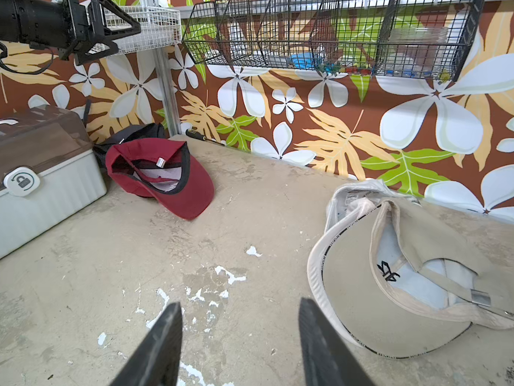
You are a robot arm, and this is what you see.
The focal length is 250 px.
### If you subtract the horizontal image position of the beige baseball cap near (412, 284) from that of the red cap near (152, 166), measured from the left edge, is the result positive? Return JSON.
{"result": "no"}

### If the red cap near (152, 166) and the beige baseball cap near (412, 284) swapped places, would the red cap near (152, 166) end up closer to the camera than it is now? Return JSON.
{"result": "yes"}

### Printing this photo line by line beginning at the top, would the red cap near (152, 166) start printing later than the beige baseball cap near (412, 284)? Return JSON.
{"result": "no"}

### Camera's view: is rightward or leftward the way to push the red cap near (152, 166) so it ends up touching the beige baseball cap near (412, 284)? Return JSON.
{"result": "rightward"}

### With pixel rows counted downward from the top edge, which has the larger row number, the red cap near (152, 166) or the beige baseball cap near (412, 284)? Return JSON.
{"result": "the beige baseball cap"}

